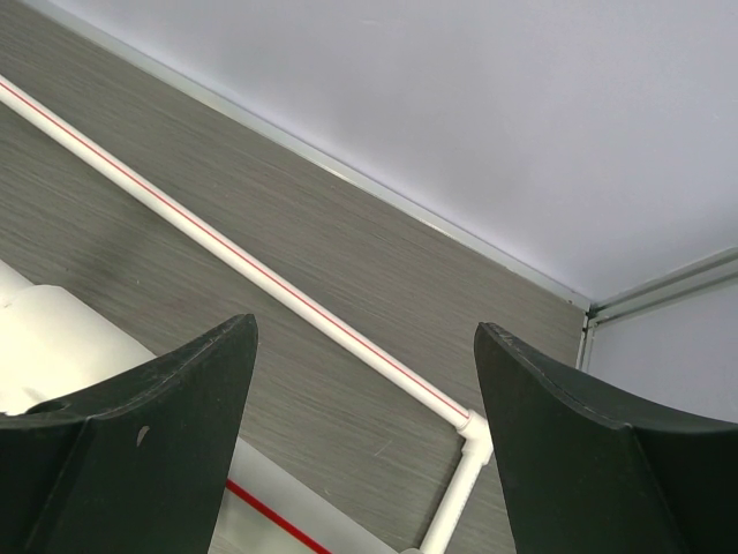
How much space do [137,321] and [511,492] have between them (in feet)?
1.598

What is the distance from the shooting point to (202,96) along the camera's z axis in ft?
2.061

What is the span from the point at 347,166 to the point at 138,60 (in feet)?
1.052

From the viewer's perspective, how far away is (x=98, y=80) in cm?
58.7

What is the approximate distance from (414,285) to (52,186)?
45.9 centimetres

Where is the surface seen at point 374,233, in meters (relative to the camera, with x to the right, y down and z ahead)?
(0.005, -0.060, 0.634)

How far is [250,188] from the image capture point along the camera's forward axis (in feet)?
1.967

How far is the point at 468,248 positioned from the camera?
2.220 feet

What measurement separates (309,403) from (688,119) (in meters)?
0.495

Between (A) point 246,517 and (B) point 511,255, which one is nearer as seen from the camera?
(A) point 246,517

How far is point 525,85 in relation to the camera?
0.471m

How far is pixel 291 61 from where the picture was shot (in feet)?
1.825

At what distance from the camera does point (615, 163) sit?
509 mm

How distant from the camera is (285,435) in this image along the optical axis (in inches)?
19.86

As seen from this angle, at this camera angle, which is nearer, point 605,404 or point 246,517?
point 605,404

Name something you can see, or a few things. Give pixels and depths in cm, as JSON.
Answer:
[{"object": "red-striped pipe", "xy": [288, 301], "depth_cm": 54.1}]

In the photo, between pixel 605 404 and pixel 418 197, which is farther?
pixel 418 197

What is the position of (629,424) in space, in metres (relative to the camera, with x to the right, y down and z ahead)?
(0.037, 0.021, 0.065)
